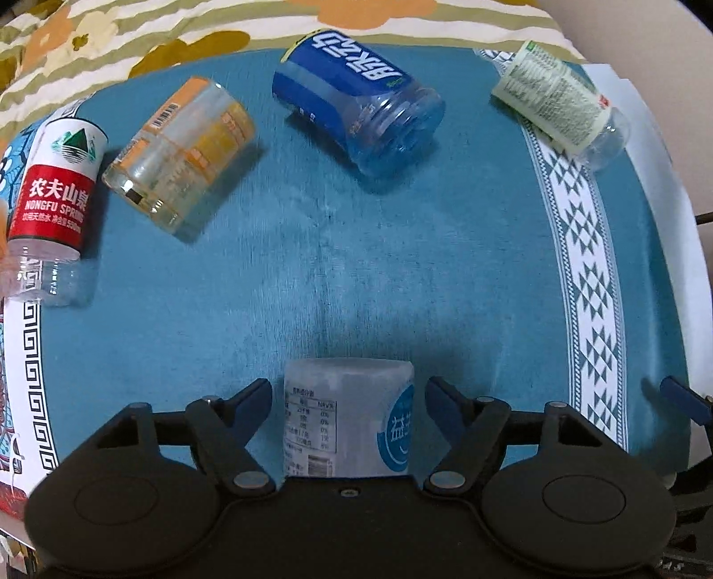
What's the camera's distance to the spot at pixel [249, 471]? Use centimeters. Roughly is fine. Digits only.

6

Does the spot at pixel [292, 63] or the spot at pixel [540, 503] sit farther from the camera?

spot at pixel [292, 63]

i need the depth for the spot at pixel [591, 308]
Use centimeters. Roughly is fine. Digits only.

20

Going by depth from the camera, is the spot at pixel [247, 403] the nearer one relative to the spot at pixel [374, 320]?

Yes

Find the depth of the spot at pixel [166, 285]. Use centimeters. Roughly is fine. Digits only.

18

